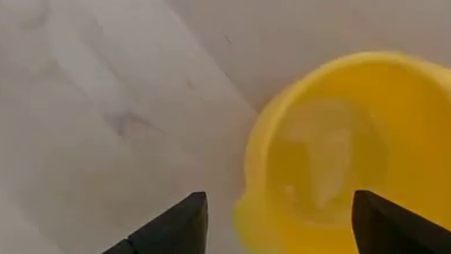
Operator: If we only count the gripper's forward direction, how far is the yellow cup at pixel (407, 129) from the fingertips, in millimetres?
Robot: 50 millimetres in the pointing direction.
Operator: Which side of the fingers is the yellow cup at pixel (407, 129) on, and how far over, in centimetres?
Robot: Should be 5.8 centimetres to the right.
